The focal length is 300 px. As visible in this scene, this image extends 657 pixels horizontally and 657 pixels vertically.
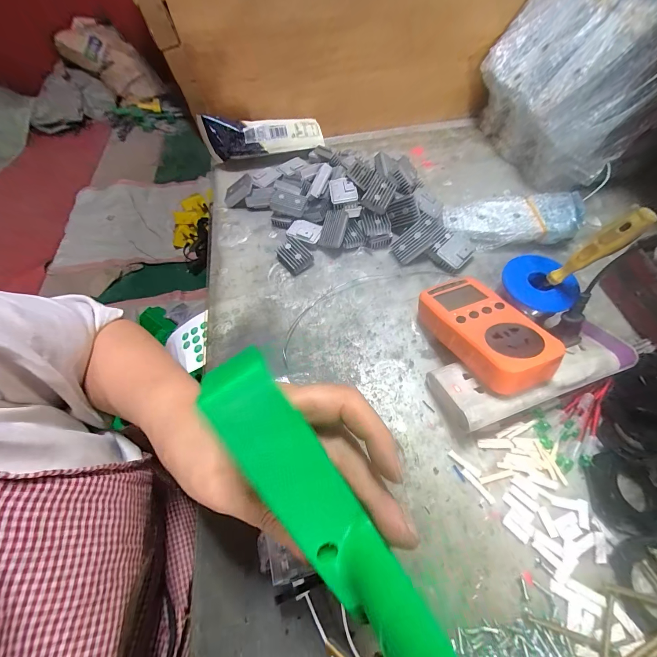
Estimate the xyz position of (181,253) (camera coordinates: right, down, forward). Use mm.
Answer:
(-704, -357, 1426)

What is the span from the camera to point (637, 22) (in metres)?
0.312

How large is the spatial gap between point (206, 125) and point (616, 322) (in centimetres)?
59.0

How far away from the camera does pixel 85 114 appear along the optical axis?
1959 mm

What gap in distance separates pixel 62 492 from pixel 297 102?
596 mm

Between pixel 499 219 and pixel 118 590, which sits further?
pixel 499 219

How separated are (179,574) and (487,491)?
0.975 feet

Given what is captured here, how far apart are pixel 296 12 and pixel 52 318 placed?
484 millimetres

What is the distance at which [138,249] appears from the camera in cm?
155.1

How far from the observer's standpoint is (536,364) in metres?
0.228

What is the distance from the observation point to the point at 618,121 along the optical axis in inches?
14.20

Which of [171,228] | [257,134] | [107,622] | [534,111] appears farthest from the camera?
[171,228]

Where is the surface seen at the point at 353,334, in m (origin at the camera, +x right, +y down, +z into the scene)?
(0.028, 0.007, 0.331)

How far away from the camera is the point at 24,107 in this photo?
1556mm

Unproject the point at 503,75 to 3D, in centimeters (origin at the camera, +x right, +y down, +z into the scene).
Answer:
(25.0, -36.1, 42.6)

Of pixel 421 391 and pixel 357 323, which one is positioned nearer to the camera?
pixel 421 391

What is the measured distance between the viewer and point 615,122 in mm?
362

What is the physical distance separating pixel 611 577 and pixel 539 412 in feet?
0.391

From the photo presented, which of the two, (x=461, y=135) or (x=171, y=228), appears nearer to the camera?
(x=461, y=135)

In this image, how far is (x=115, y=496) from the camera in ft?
0.685

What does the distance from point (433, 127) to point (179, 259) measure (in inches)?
50.03

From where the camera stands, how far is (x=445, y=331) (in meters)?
0.284

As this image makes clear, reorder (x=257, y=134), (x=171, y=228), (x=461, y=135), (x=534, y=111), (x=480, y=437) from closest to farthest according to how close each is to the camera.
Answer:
(x=480, y=437) → (x=534, y=111) → (x=257, y=134) → (x=461, y=135) → (x=171, y=228)
